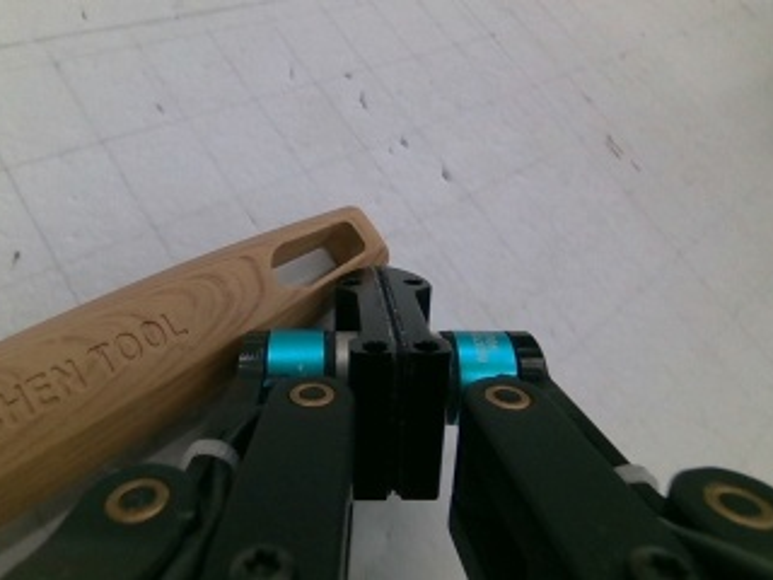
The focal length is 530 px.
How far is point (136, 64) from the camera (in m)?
0.125
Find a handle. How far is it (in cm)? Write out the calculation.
Pixel: (66, 390)
Edges: (57, 317), (120, 456)
Size in the image = sqrt((120 - 57)^2 + (456 - 317)^2) = 153 px
Real size: about 2.0 cm
Distance = focal length * real size / size in the image = 530 * 2.0 / 153 = 6.9 cm
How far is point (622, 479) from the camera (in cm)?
5.3
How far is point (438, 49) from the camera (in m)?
0.168
